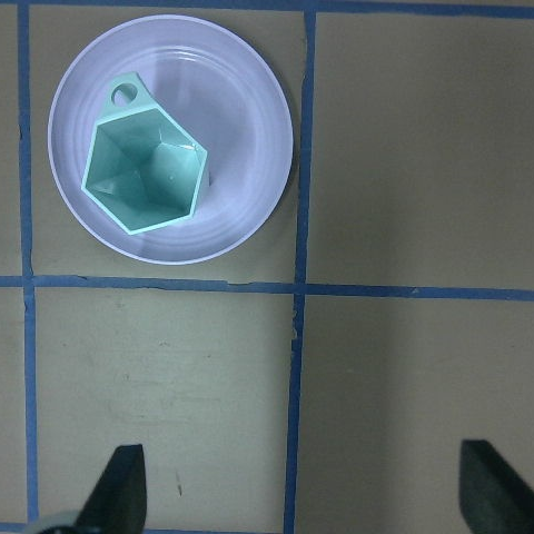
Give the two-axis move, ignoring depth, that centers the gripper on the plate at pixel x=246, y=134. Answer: Left 1.0 inches and up 5.5 inches
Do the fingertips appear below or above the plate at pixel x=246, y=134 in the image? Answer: Below
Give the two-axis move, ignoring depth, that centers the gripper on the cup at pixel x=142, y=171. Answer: Left 4.5 inches and up 4.2 inches
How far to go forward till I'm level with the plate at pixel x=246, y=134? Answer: 11.5 inches
